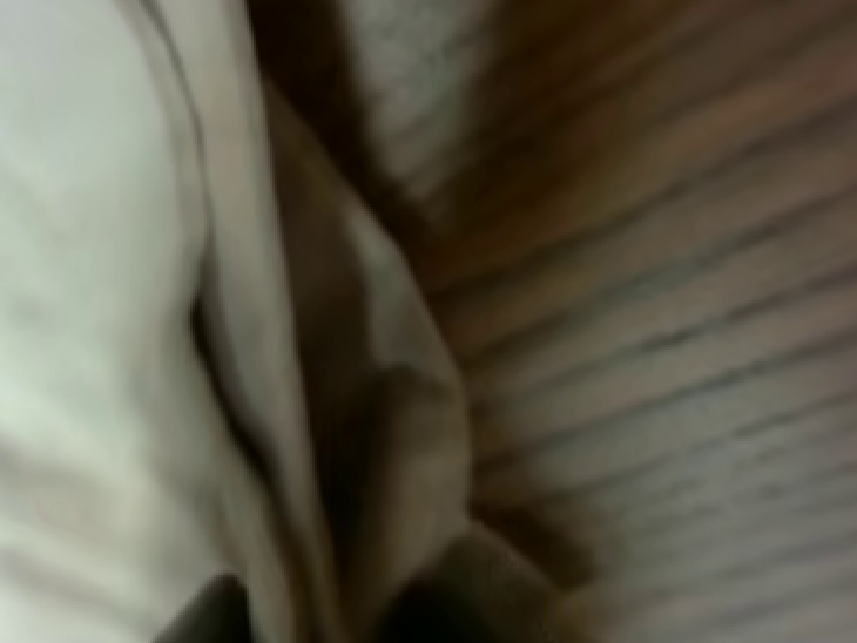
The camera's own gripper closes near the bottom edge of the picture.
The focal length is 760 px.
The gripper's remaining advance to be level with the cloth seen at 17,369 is 1.9 centimeters.
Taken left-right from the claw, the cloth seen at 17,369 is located 4.2 centimeters left.
